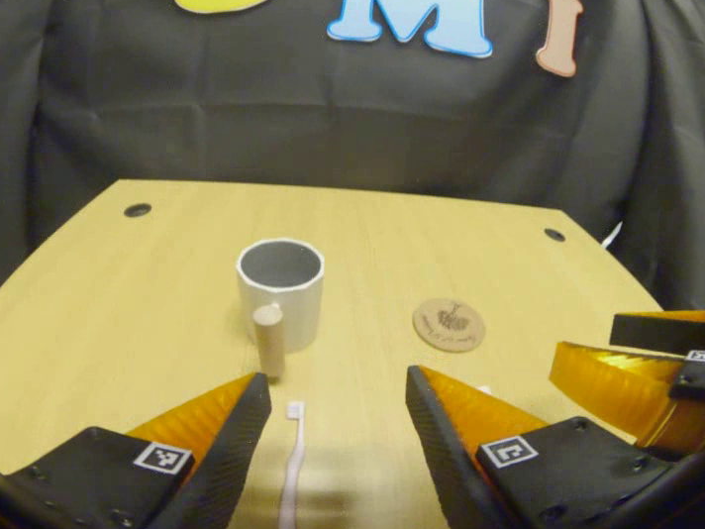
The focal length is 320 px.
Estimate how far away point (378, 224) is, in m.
0.577
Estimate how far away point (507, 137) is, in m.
0.634
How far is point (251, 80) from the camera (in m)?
0.584
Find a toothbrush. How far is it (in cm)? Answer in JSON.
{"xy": [296, 415], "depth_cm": 24.5}
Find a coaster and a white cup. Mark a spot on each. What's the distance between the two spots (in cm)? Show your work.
Coaster: at (450, 329), depth ≈ 35.2 cm
White cup: at (278, 262), depth ≈ 33.4 cm
Offset in the image plane ≈ 22.6 cm
Depth offset = 35.2 - 33.4 = 1.8 cm
Straight-line distance = √(offset in the image plane² + depth offset²) = √(22.6² + 1.8²) = 22.7 cm
